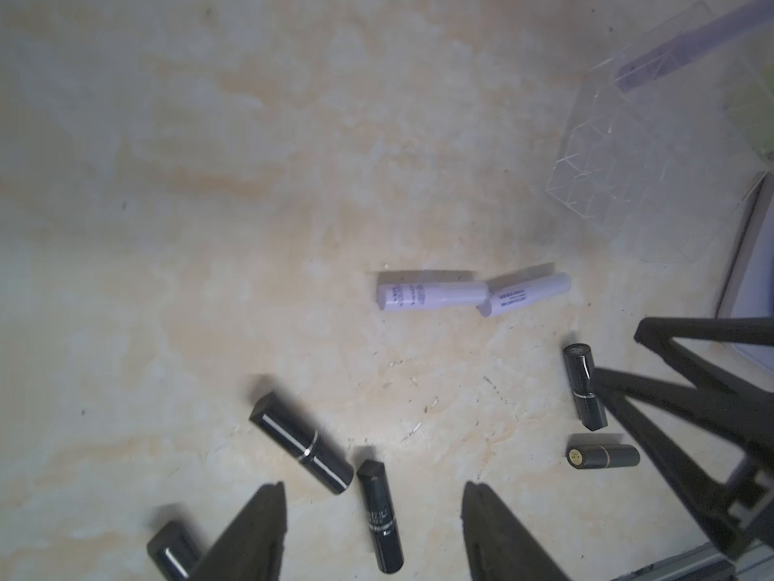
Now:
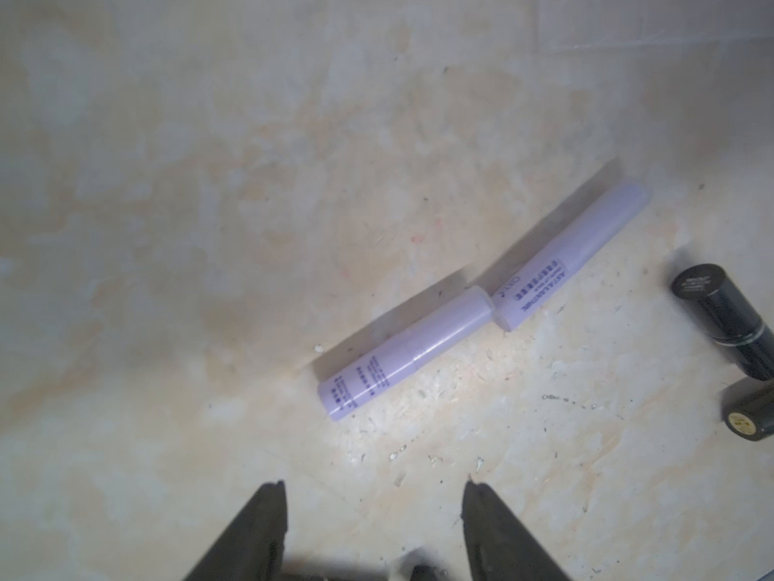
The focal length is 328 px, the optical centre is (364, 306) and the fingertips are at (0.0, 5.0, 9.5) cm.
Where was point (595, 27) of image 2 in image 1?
[568, 194]
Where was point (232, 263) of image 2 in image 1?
[370, 188]
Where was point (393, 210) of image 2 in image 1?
[457, 217]
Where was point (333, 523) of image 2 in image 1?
[336, 390]
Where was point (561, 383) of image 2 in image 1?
[496, 375]
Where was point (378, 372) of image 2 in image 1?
[422, 292]
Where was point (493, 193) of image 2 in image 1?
[503, 242]
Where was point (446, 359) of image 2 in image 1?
[447, 318]
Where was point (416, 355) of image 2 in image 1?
[443, 298]
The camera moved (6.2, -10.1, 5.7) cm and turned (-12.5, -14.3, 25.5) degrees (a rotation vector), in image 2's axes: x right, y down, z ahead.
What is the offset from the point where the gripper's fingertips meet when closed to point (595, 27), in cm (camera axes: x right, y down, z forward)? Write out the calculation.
Same point in image 1: (568, 194)
Lens distortion: small
Corrected for the turn = (568, 194) rotated by (12.5, 14.3, -25.5) degrees = (629, -64)
Disparity in y = -64 - 27 = -91 px
Pixels from centre = -64 - 306 = -370 px
Depth = (focal length * move down - pixels from centre * move ahead) / disparity = (328 * (-10.1) - (-370) * 5.7) / (-91) = (-3312.8 - (-2109)) / (-91) = -1203.8 / (-91) = 13.2 cm
Right of the camera ~ 9.3 cm
Down from the camera ~ -10.6 cm
From the fingertips = (right, down, depth) - fingertips = (9.3, -10.6, 13.2) - (0.0, 5.0, 9.5) = (9.3, -15.6, 3.7) cm
Between the fingers? no
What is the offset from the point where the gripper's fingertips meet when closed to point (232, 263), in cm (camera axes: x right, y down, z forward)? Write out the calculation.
Same point in image 1: (370, 188)
Lens distortion: small
Corrected for the turn = (370, 188) rotated by (12.5, 14.3, -25.5) degrees = (380, 89)
Disparity in y = 89 - 263 = -174 px
Pixels from centre = 89 - 306 = -217 px
Depth = (focal length * move down - pixels from centre * move ahead) / disparity = (328 * (-10.1) - (-217) * 5.7) / (-174) = (-3312.8 - (-1236.9)) / (-174) = -2075.9 / (-174) = 11.9 cm
Right of the camera = (x - centre x) * depth / focal length = (232 - 364) * 11.9 / 328 = -4.8 cm
Down from the camera = (y - centre y) * depth / focal length = (263 - 306) * 11.9 / 328 = -1.6 cm
From the fingertips = (right, down, depth) - fingertips = (-4.8, -1.6, 11.9) - (0.0, 5.0, 9.5) = (-4.8, -6.6, 2.4) cm
Between the fingers? no
